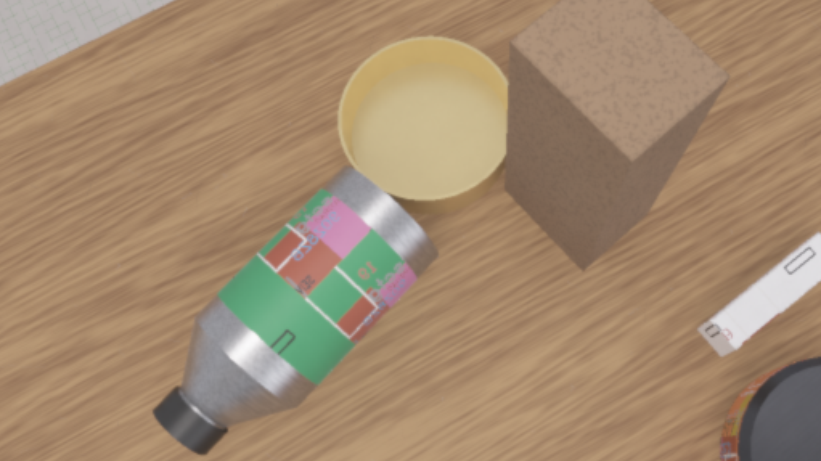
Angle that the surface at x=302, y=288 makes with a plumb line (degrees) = 81 deg
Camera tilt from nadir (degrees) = 18 deg
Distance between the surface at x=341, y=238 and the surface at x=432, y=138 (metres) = 0.09 m
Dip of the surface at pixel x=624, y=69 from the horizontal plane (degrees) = 0 deg
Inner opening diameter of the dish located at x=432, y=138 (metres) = 0.08 m
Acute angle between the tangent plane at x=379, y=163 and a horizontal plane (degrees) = 0 deg
